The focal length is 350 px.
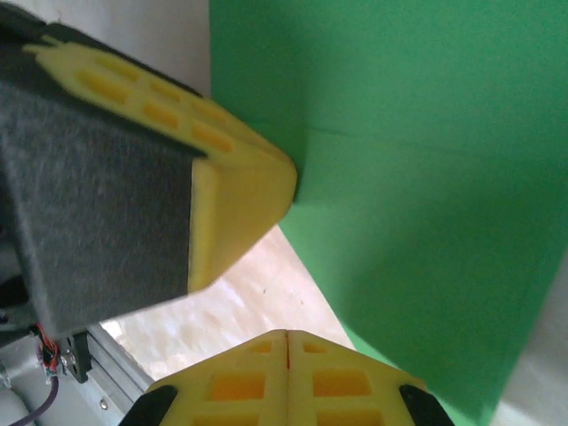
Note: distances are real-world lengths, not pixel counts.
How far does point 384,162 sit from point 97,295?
0.235 feet

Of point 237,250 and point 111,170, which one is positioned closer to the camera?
point 111,170

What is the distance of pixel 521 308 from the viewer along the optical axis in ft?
0.247

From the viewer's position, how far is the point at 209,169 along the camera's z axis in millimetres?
67

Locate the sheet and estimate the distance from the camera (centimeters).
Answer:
[426, 133], 7.6 centimeters

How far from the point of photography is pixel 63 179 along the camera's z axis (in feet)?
0.194

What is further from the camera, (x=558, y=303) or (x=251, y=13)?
(x=251, y=13)

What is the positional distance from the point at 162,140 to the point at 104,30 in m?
0.106

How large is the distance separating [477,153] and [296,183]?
1.88 inches

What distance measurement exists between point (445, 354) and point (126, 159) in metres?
0.088

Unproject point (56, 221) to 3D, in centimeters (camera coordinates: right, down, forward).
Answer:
(-4.1, 0.1, 6.3)

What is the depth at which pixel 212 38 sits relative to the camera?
10.4cm

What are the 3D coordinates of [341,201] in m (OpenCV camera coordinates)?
(0.016, -0.004, 0.095)

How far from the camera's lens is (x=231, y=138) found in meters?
0.086

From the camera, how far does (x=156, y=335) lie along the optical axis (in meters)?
0.197

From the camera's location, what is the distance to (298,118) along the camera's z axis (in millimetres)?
95

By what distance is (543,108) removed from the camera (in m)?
0.063
